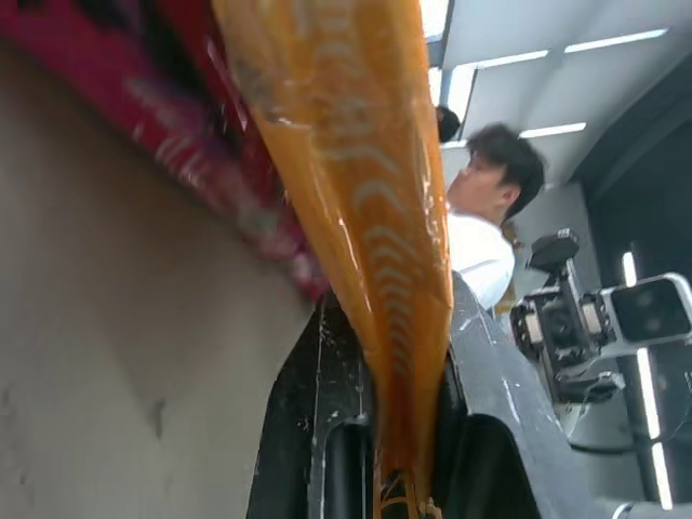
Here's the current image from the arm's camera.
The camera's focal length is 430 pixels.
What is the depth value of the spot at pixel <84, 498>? about 3.1 in
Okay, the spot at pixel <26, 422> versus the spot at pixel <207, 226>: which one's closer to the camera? the spot at pixel <26, 422>
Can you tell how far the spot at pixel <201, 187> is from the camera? about 5.2 in
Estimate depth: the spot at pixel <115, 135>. about 4.0 in
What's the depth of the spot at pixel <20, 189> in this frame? about 3.1 in
